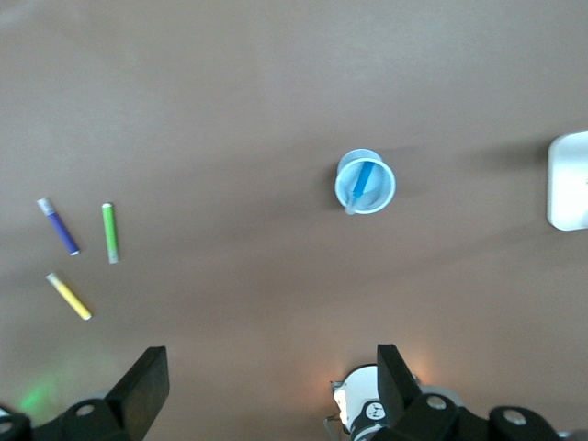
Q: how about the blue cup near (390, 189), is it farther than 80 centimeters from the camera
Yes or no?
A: No
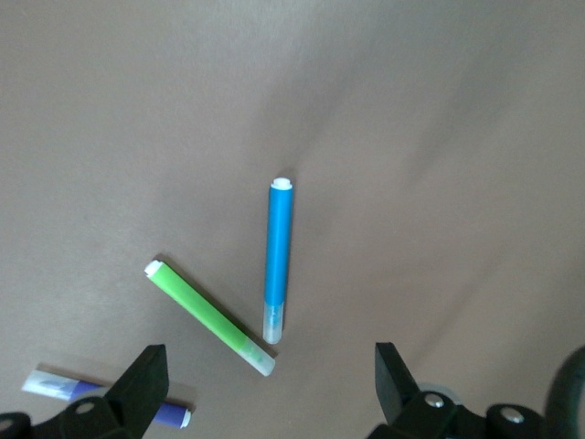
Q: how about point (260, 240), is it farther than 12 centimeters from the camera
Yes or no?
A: Yes
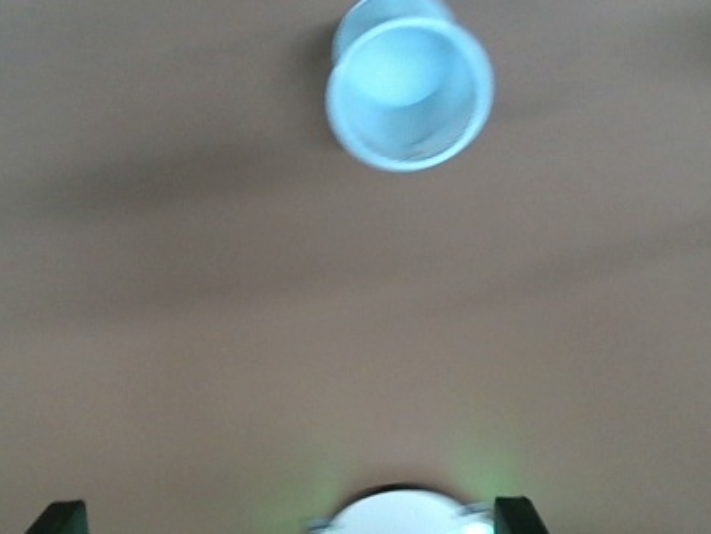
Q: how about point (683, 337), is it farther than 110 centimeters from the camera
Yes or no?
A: No
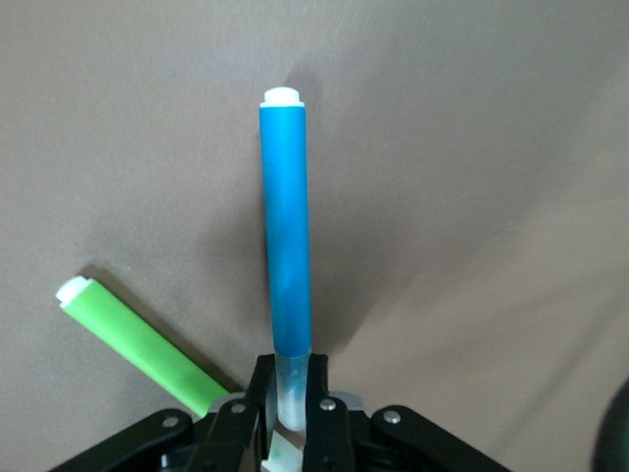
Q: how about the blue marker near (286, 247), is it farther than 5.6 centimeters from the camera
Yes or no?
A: Yes
